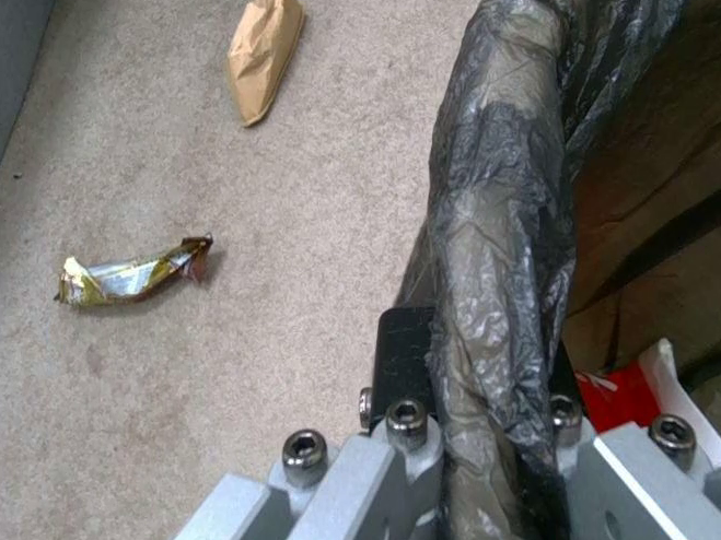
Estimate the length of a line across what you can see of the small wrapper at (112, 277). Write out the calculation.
True size ≈ 16.3 cm
Edge pixels: (59, 286), (205, 262)
Size in the image = sqrt((205 - 59)^2 + (286 - 262)^2) = 148 px
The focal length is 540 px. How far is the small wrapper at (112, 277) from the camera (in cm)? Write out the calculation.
Distance from the camera = focal length * true size / size in the image = 540 * 16.3 / 148 = 59.5 cm
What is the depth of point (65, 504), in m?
0.517
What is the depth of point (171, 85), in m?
0.821
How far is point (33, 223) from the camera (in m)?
0.715
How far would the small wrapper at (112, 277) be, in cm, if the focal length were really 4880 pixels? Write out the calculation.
Distance from the camera = focal length * true size / size in the image = 4880 * 16.3 / 148 = 537.5 cm
